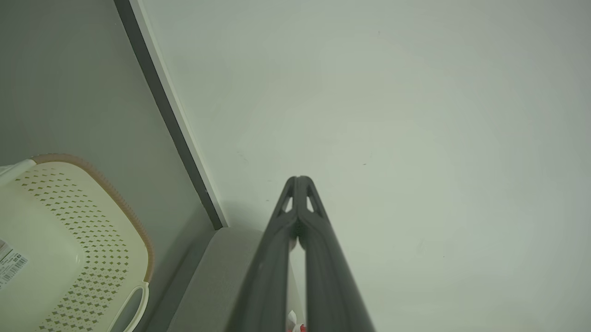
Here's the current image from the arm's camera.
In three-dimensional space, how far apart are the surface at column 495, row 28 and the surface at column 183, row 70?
30.0 inches.
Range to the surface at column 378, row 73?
22.0 inches.
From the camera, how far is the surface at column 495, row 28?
18.8 inches.
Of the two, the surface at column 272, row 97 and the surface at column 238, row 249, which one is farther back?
The surface at column 238, row 249.
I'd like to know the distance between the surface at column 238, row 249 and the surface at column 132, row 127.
18.4 inches.
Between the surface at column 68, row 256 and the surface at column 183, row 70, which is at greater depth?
The surface at column 183, row 70.
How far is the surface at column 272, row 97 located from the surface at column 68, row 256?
22.5 inches.
